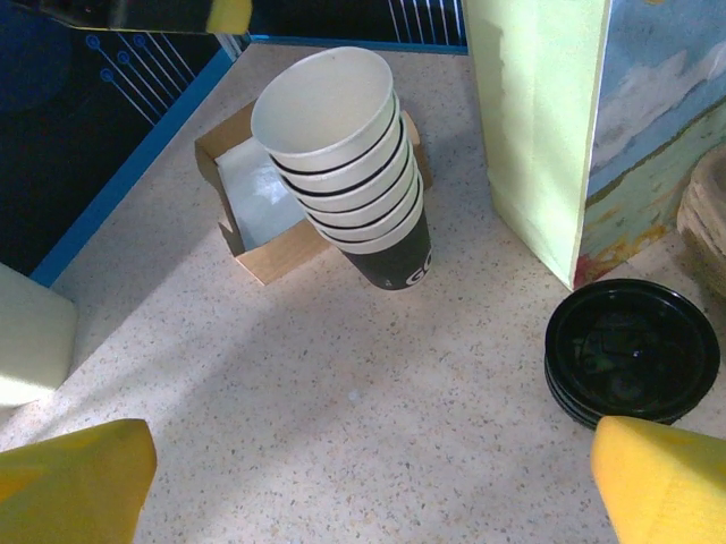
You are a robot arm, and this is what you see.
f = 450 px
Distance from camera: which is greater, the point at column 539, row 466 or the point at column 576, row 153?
the point at column 539, row 466

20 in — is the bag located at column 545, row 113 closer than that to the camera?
yes

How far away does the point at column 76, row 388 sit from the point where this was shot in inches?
18.9 in

